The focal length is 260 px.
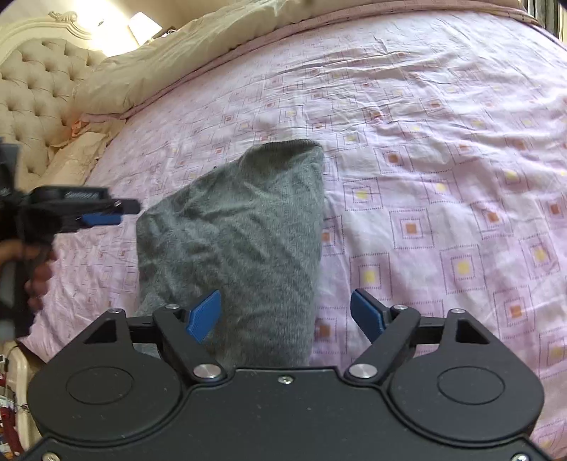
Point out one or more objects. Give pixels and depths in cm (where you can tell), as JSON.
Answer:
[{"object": "pink patterned bed sheet", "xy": [442, 177], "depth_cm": 22.4}, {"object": "small grey knitted garment", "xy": [241, 231], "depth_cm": 23.0}, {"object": "tufted cream headboard", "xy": [35, 82]}]

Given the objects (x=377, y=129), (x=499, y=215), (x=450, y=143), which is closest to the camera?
(x=499, y=215)

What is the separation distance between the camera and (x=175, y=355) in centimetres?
6.4

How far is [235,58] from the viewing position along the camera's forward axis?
0.65 meters

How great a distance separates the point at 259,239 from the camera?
0.22 meters

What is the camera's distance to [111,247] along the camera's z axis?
39.4 centimetres

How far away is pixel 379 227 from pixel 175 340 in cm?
20.1

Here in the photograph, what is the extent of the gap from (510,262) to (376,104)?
25.6cm

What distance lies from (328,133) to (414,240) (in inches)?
7.15

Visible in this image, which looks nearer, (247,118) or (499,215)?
(499,215)

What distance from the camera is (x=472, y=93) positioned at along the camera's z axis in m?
0.26

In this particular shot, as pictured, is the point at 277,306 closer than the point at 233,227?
Yes

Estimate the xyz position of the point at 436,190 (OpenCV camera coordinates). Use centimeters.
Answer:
(14.1, -4.2, 22.1)

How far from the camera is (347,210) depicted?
25.0 cm

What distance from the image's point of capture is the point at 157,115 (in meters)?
0.65

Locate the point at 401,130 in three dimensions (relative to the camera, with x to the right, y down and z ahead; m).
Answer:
(0.133, -0.121, 0.273)

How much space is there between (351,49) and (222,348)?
0.52 m

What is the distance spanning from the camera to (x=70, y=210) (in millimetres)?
180
